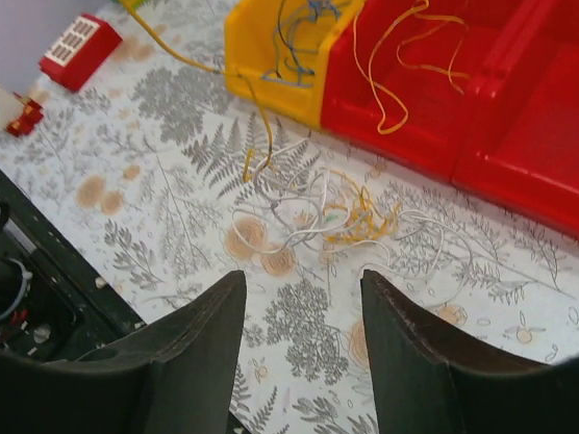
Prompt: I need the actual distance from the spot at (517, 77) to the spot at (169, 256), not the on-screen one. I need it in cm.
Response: 32.2 centimetres

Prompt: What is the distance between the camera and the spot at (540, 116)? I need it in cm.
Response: 31.5 centimetres

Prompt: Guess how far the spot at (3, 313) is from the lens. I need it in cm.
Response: 42.0 centimetres

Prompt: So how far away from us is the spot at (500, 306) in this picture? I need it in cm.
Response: 27.2 centimetres

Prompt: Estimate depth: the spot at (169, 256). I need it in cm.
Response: 39.2 centimetres

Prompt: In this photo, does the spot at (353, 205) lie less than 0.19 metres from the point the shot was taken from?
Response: no

